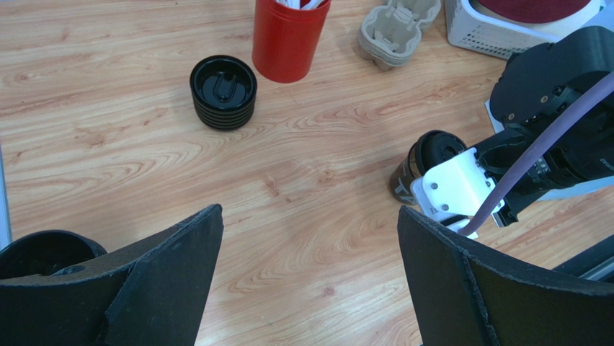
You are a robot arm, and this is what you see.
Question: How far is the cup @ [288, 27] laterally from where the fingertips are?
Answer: left by 3.4 cm

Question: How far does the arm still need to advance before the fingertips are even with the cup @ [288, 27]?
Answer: about 34.7 cm

